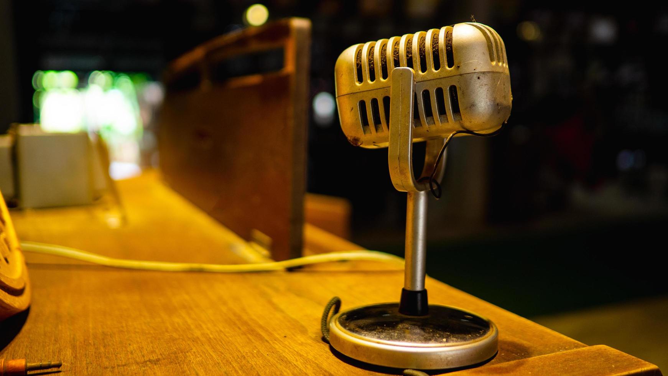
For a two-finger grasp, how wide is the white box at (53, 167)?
13.1 cm

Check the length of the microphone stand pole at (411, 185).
17.1 cm

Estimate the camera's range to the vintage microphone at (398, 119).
51.4 cm

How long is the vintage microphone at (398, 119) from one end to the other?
22.5 cm

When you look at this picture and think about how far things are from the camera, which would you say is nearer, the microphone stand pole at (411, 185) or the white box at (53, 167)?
the microphone stand pole

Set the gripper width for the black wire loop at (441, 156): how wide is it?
0.3 cm

